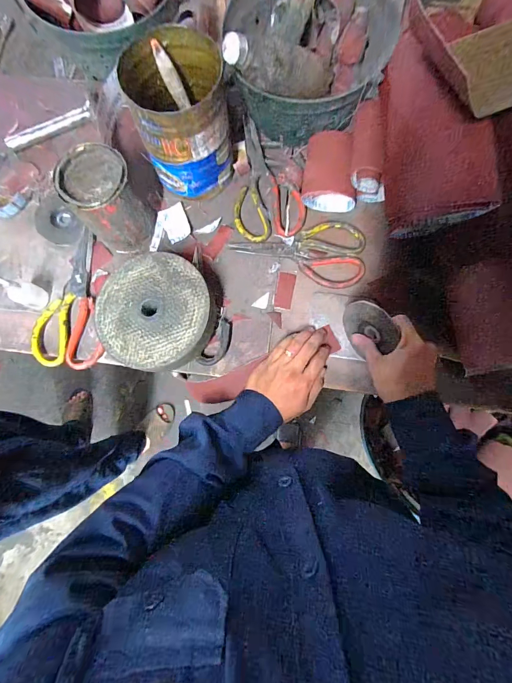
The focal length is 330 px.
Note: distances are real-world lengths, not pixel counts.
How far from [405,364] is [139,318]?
1.155ft

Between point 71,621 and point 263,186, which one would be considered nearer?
point 71,621

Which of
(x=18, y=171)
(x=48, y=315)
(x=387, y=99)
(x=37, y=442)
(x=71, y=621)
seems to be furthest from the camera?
(x=37, y=442)

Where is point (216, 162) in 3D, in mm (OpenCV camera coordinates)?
(-58, -259, 483)

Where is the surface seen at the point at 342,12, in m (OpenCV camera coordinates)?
(0.129, -0.486, 0.494)

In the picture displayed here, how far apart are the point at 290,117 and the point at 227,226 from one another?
17.7 centimetres

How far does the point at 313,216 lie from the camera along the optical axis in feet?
1.80

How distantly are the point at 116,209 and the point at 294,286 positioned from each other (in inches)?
10.69

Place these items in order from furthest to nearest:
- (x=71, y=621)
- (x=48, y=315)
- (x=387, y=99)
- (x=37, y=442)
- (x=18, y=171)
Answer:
(x=37, y=442) → (x=18, y=171) → (x=48, y=315) → (x=387, y=99) → (x=71, y=621)

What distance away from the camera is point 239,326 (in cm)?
51.2

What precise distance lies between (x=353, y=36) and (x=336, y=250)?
1.059ft

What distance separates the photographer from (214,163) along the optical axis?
1.587 ft

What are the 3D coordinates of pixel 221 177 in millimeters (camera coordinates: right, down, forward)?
(-55, -259, 526)

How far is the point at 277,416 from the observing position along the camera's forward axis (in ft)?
1.49

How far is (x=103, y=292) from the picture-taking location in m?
0.48

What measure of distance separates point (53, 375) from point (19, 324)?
3.341 ft

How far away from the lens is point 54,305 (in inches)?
20.19

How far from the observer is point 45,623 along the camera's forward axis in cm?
23.6

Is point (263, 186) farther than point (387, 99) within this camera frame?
Yes

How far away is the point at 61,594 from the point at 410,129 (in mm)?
604

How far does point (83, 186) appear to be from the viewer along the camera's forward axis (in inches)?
17.43

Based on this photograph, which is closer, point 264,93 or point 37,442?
point 264,93

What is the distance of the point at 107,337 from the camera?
0.47 metres
